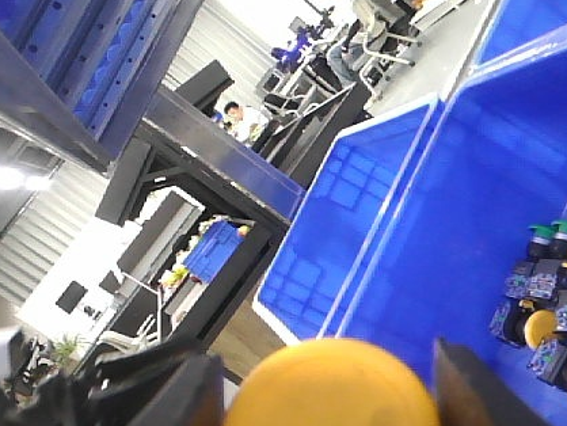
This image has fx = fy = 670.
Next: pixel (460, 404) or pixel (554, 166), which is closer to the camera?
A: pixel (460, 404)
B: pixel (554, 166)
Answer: A: pixel (460, 404)
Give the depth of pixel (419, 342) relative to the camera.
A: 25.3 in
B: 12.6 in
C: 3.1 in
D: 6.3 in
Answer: A: 25.3 in
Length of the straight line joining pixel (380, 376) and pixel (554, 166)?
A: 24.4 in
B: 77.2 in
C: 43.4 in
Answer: A: 24.4 in
